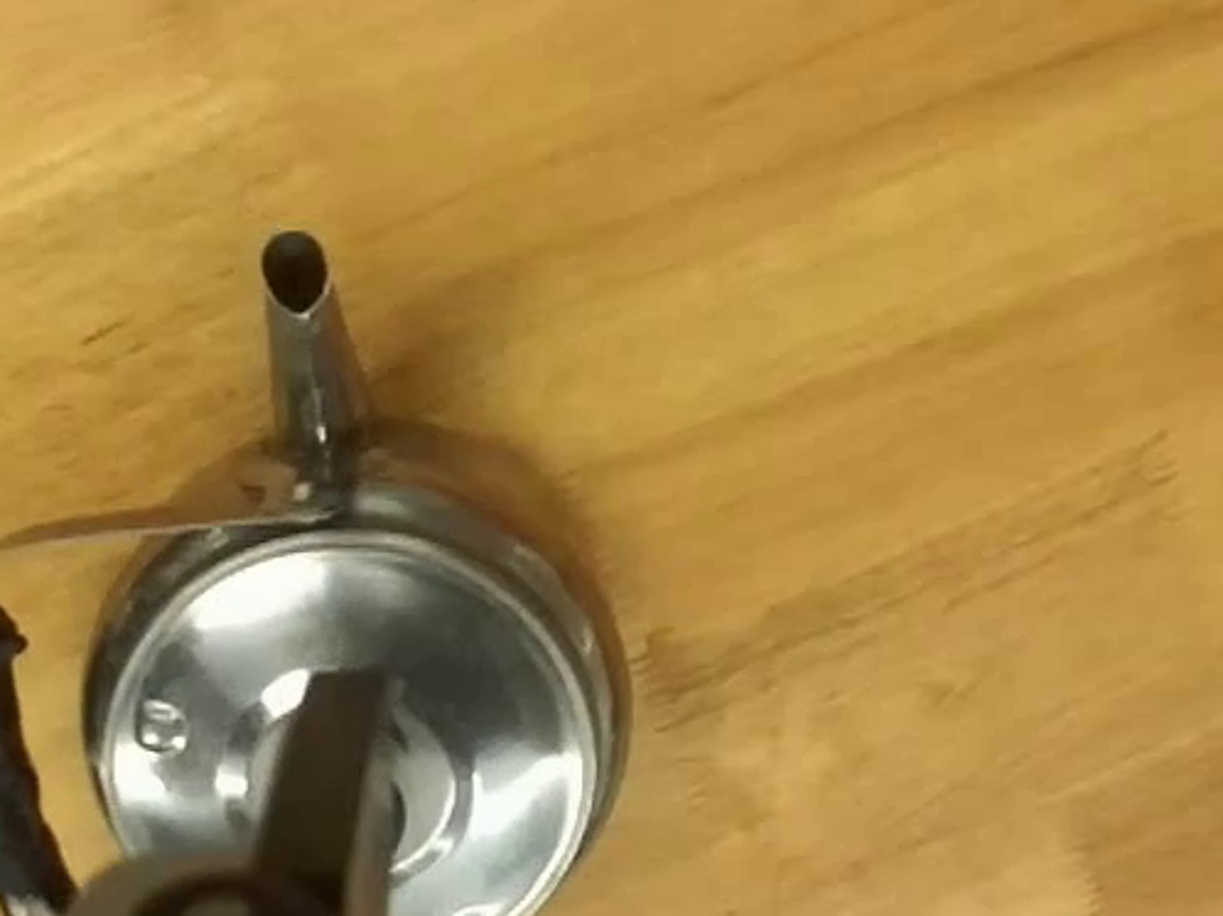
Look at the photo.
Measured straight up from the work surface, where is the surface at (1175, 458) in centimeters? 0.0 cm
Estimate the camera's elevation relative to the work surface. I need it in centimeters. 39.7 cm
